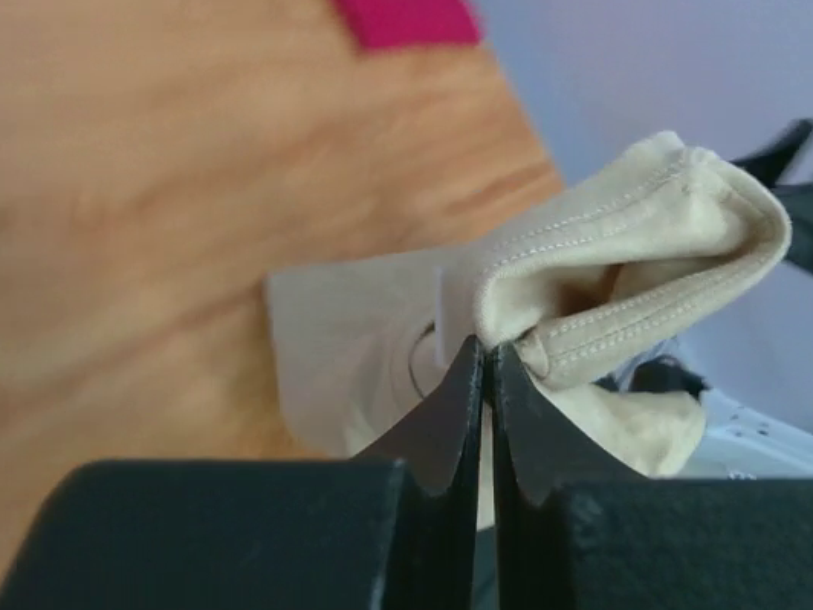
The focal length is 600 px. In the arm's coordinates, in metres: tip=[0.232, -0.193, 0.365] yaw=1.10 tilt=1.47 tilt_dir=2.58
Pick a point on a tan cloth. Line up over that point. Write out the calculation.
Tan cloth: pixel (650, 246)
Where the gripper would land: (130, 530)
Error right in the image ≈ 0.034 m
Error up in the image ≈ 0.032 m
Image right, in the arm's axes = (cos(yaw), sin(yaw)) = (cos(1.10), sin(1.10)) = (0.454, 0.891)
Image up, in the arm's axes = (-sin(yaw), cos(yaw)) = (-0.891, 0.454)
Move = error right × image right + error up × image up = 0.034 × (0.454, 0.891) + 0.032 × (-0.891, 0.454) = (-0.013, 0.045) m
Target = tip + move = (0.232, -0.193) + (-0.013, 0.045) = (0.219, -0.148) m
Length of the move = √((-0.013)² + 0.045²) = 0.047 m
Lined up to begin with (within 0.02 m)? 0.047 ≥ 0.02, so no
